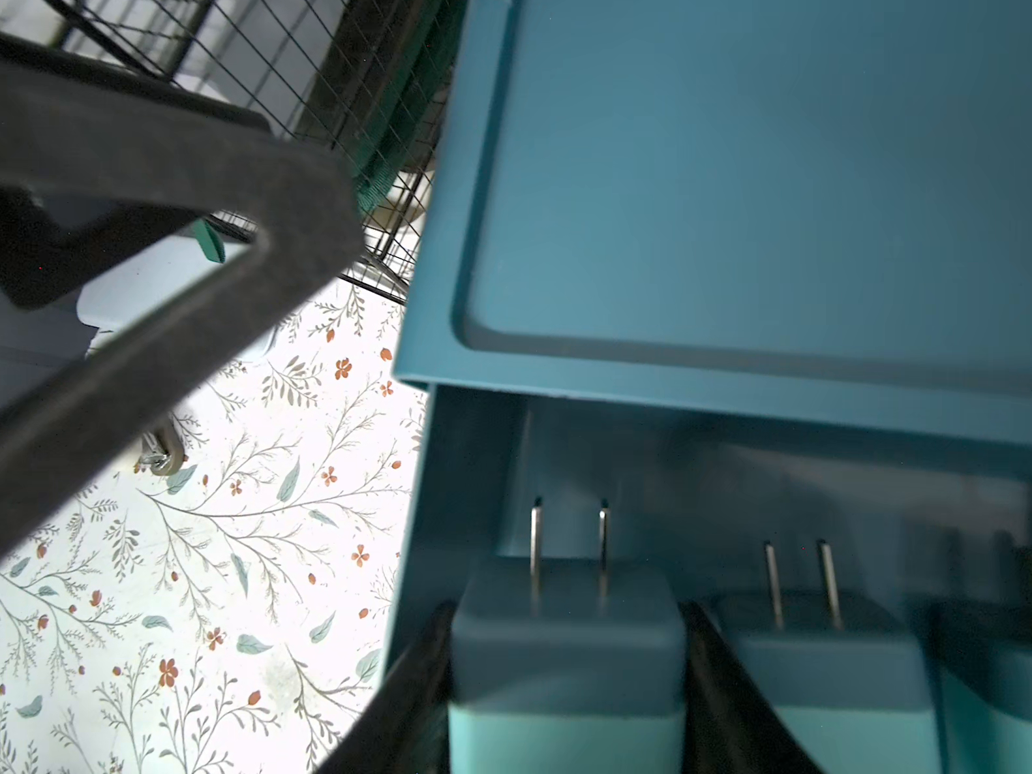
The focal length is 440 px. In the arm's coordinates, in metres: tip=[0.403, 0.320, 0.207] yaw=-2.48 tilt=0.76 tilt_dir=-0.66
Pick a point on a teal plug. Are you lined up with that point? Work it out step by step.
Teal plug: pixel (565, 655)
Going straight down, the gripper lands at: (578, 626)
Error right in the image ≈ 0.003 m
Error up in the image ≈ 0.001 m
Image right, in the arm's axes = (cos(yaw), sin(yaw)) = (cos(-2.48), sin(-2.48)) = (-0.789, -0.614)
Image up, in the arm's axes = (-sin(yaw), cos(yaw)) = (0.614, -0.789)
Move = error right × image right + error up × image up = 0.003 × (-0.789, -0.614) + 0.001 × (0.614, -0.789) = (-0.002, -0.003) m
New position = tip + move = (0.403, 0.320) + (-0.002, -0.003) = (0.401, 0.317) m
Length of the move = √((-0.002)² + (-0.003)²) = 0.004 m
Lined up (within 0.02 m)? 0.004 < 0.02, so yes
